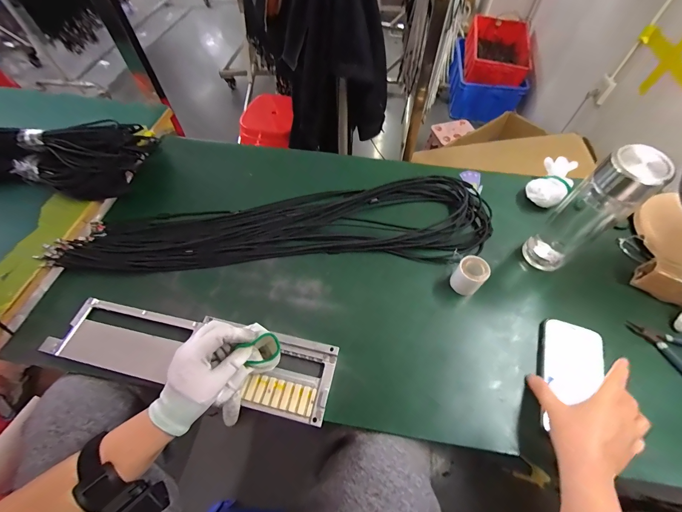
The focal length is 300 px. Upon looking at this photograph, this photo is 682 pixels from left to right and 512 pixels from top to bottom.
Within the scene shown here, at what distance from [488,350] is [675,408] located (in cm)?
27.6

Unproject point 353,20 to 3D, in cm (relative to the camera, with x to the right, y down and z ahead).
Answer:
(2.9, -54.5, 68.5)

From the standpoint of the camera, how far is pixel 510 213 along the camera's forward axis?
1.834 feet

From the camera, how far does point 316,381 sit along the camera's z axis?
40.3 centimetres

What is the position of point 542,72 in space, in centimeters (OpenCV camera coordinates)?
(103.0, -94.1, 151.3)

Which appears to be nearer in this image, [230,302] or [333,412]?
[333,412]

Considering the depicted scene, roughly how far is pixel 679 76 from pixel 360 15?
3.275 ft

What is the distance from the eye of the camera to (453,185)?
56.4 cm

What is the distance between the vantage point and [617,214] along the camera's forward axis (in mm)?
389

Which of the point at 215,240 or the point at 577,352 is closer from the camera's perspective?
the point at 577,352

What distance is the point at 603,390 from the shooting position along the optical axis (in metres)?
0.35

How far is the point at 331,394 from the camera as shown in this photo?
394 mm

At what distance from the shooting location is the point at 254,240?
1.718ft

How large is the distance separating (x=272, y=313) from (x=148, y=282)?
8.39 inches

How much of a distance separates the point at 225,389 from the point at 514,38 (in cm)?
232.5

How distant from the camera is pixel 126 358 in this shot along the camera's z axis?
0.42m

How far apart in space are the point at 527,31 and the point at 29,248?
97.39 inches

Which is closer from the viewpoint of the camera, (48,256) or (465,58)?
(48,256)

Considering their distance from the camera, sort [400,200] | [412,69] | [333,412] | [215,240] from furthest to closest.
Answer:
[412,69], [400,200], [215,240], [333,412]

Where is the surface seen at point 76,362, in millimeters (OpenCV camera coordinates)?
(-373, 150, 417)

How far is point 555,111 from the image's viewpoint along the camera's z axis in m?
1.44

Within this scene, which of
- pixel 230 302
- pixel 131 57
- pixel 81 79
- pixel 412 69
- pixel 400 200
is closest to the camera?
pixel 230 302

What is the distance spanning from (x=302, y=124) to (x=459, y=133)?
3.098ft
